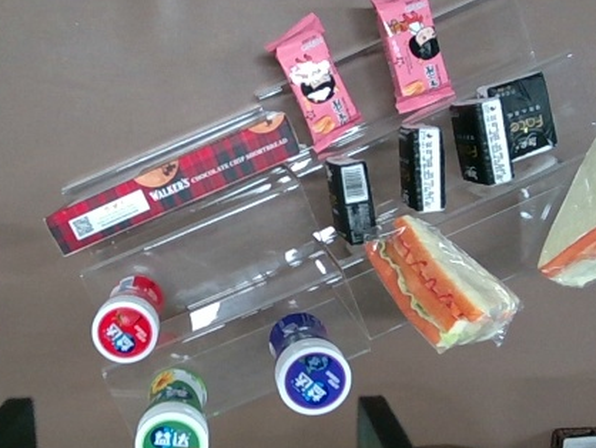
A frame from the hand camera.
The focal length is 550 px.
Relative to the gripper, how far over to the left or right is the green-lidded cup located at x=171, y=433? Left: 3.9 centimeters
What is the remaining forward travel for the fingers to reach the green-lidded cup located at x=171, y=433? ~23.2 centimeters
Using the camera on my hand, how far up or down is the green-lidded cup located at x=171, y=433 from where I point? Down: 13.9 centimeters
